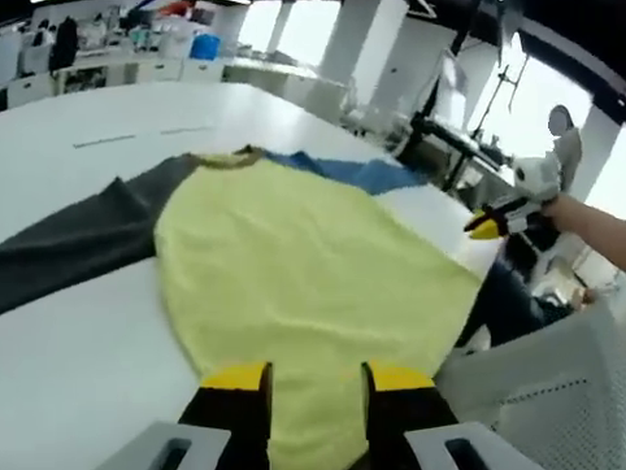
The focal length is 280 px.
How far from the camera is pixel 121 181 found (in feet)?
0.910

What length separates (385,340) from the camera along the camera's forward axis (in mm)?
232

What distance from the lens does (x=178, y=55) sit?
1.794 meters

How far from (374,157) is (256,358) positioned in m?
0.602

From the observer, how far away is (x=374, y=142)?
9.299ft

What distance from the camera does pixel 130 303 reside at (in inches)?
7.28

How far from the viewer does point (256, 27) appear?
450.0 cm

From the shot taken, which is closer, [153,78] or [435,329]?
[435,329]

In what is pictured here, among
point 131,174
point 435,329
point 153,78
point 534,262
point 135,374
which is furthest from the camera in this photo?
point 153,78

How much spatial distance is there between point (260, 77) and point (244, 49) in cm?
228.5

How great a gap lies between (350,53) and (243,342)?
436.1 cm

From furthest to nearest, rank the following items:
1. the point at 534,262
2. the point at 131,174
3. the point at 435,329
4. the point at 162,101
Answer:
the point at 534,262, the point at 162,101, the point at 131,174, the point at 435,329

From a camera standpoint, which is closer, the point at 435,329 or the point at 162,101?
the point at 435,329

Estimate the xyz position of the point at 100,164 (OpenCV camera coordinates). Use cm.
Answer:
(-31.9, -11.1, 31.3)

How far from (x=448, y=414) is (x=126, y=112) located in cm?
74.8

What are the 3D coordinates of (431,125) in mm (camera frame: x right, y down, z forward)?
(347, -325, 709)

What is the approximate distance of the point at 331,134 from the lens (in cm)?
72.8

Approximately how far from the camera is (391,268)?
320 millimetres

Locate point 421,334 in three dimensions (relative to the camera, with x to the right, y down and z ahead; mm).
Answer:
(109, 99, 248)

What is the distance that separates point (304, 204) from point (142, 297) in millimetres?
242

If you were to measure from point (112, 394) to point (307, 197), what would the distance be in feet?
1.101

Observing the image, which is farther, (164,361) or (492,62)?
(492,62)

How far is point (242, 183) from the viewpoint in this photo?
36.8 centimetres
